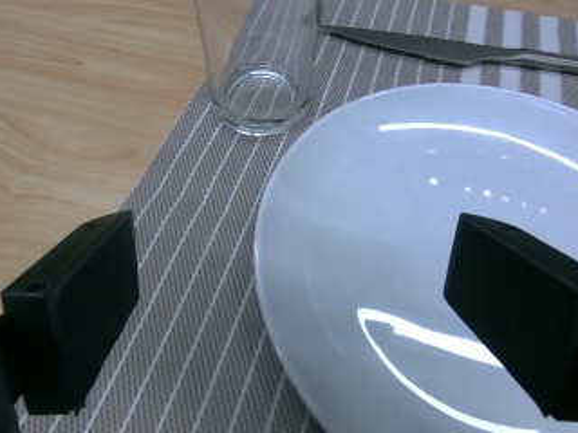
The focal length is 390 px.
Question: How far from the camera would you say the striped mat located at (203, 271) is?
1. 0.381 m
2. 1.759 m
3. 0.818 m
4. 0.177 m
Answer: 4.

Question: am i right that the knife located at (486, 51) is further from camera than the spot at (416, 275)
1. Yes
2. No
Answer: 1.

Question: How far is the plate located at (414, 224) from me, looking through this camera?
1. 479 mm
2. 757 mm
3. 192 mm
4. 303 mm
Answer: 3.

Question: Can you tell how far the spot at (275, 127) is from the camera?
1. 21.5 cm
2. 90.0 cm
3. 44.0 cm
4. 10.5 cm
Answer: 1.

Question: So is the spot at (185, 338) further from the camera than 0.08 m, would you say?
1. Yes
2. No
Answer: 1.

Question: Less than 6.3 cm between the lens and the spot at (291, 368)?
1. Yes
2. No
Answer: 2.

